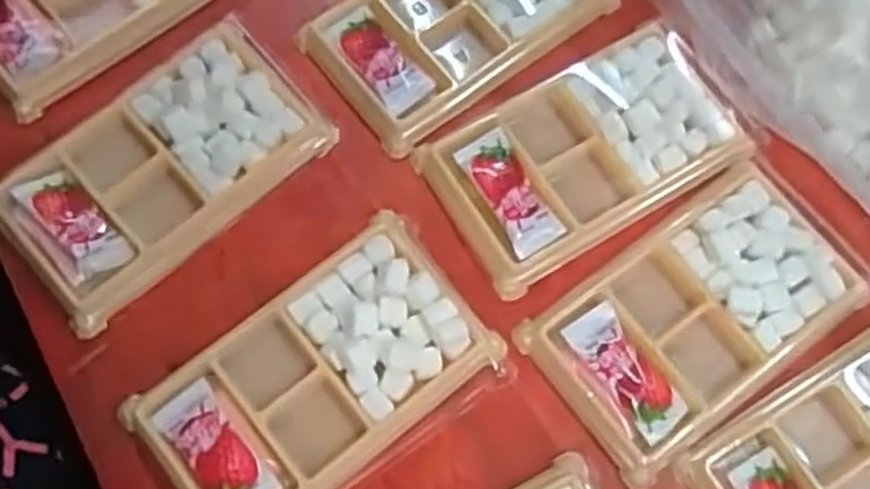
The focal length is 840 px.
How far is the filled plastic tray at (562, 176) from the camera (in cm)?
37.3
